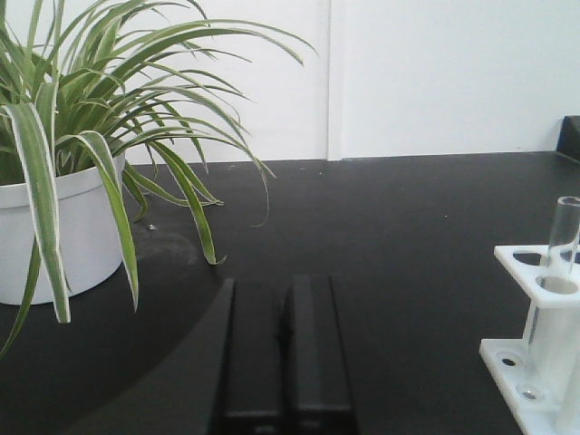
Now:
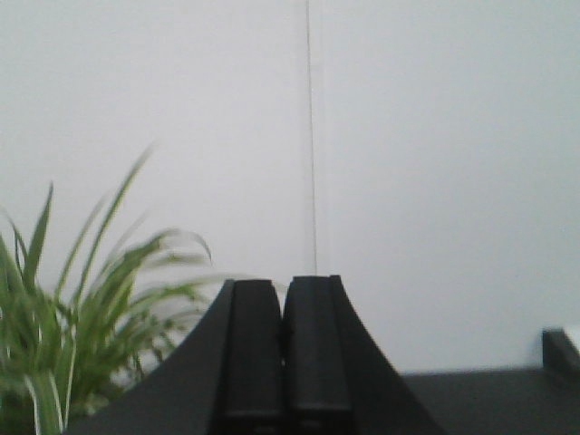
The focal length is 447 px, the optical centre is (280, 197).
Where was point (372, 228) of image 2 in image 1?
[396, 24]
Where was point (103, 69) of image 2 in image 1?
out of view
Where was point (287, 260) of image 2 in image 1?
[298, 62]
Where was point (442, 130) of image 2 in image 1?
out of view
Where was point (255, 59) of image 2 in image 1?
out of view
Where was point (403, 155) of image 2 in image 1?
out of view
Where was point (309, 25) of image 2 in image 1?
out of view
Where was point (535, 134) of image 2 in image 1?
out of view
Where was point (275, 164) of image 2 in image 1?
out of view
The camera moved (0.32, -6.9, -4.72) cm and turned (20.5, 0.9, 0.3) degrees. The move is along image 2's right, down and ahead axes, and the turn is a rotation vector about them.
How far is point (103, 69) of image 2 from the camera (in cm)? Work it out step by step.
Same point in image 1: out of view, so can't triangulate
Estimated depth ≈ 83.9 cm
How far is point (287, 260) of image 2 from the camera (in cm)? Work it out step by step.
Same point in image 1: (298, 62)
Lens distortion: small
With the camera's turn undone = (298, 62) rotated by (-20.5, -0.9, -0.3) degrees = (290, 226)
Shift in y = 226 - 260 = -34 px
Pixels from centre = 226 - 197 = 29 px
Depth = (focal length * move down - pixels from centre * move ahead) / shift = (447 * (-6.9) - 29 * (-4.72)) / (-34) = (-3084.3 - (-136.88)) / (-34) = -2947.42 / (-34) = 86.7 cm
